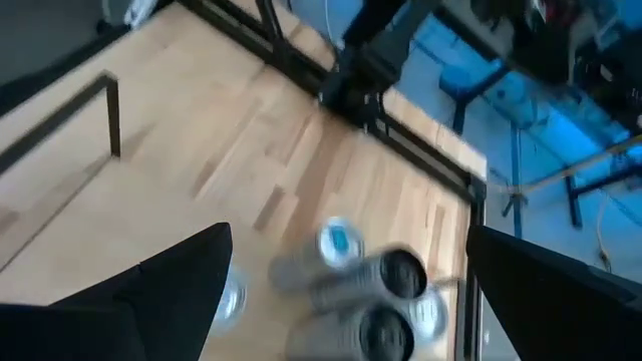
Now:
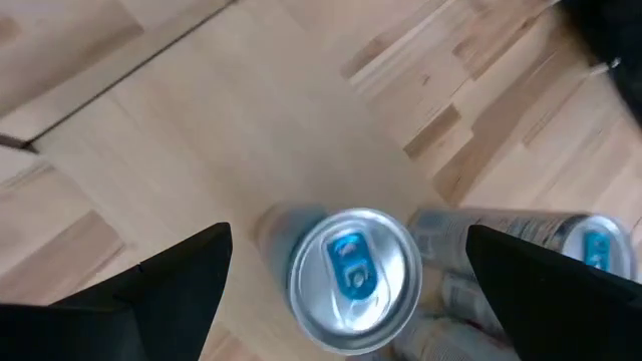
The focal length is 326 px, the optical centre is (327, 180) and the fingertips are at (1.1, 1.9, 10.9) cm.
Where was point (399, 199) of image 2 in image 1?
[257, 260]
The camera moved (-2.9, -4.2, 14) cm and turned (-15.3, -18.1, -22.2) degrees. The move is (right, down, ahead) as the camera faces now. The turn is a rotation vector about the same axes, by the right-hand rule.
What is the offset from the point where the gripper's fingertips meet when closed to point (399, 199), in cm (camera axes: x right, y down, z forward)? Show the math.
Same point in image 1: (257, 260)
Lens distortion: small
With the camera's turn undone = (257, 260) rotated by (15.3, 18.1, 22.2) degrees = (352, 161)
Shift in x = 352 - 399 = -47 px
Pixels from centre = 352 - 327 = 25 px
Depth = (focal length × move right - pixels from centre × move ahead) / shift = (326 × (-2.9) - 25 × 14) / (-47) = (-945.4 - 350) / (-47) = -1295.4 / (-47) = 27.6 cm
Right of the camera = (x - centre x) × depth / focal length = (399 - 327) × 27.6 / 326 = 6.1 cm
Down from the camera = (y - centre y) × depth / focal length = (199 - 180) × 27.6 / 326 = 1.6 cm
From the fingertips = (right, down, depth) - fingertips = (6.1, 1.6, 27.6) - (1.1, 1.9, 10.9) = (5.0, -0.3, 16.7) cm
If I closed now, would that point be between the fingertips? no
